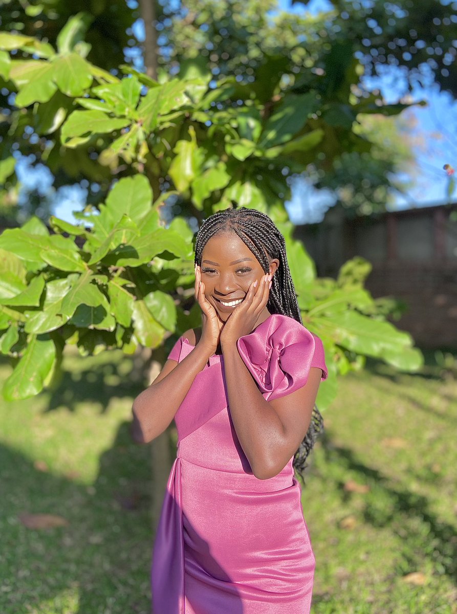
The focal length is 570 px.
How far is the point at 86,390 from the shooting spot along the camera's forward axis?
21.0 ft

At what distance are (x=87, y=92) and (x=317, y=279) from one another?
5.08 feet

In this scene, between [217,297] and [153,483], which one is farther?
[153,483]

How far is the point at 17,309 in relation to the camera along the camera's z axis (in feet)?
6.01

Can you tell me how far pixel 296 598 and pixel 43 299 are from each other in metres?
1.14

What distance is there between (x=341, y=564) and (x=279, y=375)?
7.25ft

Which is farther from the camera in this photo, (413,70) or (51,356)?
(413,70)

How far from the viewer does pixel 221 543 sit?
146 cm

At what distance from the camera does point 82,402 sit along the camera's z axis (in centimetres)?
603

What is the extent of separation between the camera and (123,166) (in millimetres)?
3092

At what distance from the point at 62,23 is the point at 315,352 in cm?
251

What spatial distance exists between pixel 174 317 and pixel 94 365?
557cm

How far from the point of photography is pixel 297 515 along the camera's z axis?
59.6 inches

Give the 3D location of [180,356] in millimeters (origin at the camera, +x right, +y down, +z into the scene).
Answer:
(-132, 138, 1593)

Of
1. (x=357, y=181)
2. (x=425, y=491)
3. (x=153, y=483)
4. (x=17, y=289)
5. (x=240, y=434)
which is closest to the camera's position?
(x=240, y=434)

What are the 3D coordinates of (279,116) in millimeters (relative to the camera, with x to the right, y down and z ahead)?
(200, -754, 2273)

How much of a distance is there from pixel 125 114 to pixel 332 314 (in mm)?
1067

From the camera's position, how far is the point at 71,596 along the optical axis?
9.44 feet

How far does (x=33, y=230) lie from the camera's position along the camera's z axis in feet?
6.76

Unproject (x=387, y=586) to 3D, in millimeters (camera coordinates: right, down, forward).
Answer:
(810, 1421, 2924)

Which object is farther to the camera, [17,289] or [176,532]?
[17,289]

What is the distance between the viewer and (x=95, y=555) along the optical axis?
3.33m

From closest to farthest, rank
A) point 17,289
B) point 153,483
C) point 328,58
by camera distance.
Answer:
point 17,289, point 328,58, point 153,483
